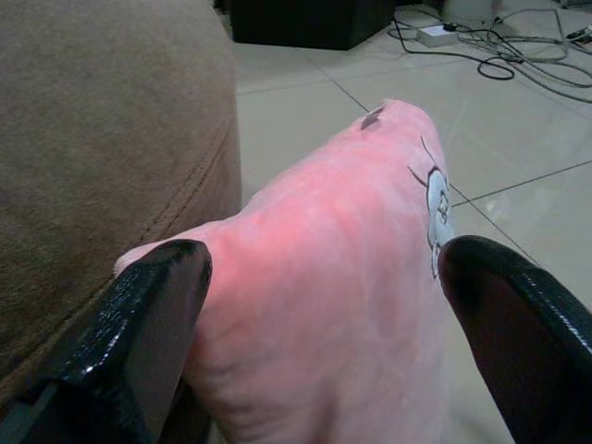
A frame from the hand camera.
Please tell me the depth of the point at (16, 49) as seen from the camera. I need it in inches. 6.0 inches.
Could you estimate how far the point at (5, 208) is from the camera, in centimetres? 13.3 centimetres.
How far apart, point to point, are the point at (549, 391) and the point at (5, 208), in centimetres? 16.6 centimetres.
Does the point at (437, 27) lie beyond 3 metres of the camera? No.
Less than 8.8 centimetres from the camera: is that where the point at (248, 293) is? No.
